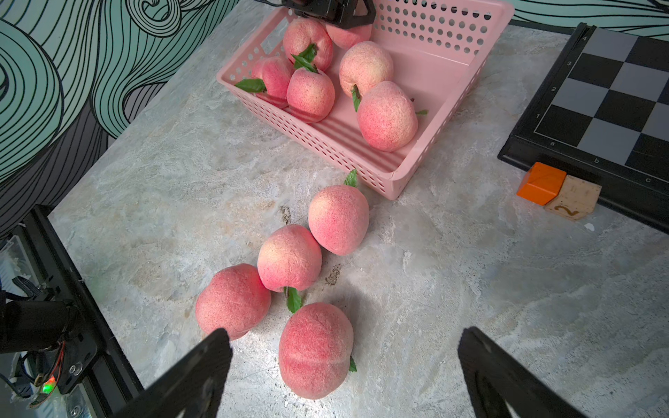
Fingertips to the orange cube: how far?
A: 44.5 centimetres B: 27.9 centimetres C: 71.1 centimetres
B: 27.9 centimetres
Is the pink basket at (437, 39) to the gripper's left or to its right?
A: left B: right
B: right
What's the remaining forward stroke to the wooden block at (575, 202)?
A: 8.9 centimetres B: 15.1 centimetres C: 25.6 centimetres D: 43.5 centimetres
B: 15.1 centimetres
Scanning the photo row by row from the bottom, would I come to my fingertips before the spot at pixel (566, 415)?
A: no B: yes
A: no
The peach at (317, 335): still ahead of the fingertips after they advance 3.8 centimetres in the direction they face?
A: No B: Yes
B: Yes
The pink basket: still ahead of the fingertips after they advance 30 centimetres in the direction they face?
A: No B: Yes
B: Yes
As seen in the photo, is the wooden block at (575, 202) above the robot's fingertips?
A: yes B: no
A: yes
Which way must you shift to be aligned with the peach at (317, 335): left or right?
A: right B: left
B: left
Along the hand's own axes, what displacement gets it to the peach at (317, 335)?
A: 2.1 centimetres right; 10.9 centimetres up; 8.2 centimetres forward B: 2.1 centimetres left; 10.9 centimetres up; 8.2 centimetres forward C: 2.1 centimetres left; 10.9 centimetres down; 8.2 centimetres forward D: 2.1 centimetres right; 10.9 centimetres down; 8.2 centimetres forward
C: 2.1 centimetres left; 10.9 centimetres down; 8.2 centimetres forward
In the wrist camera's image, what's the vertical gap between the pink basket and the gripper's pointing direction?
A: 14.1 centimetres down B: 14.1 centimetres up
B: 14.1 centimetres up
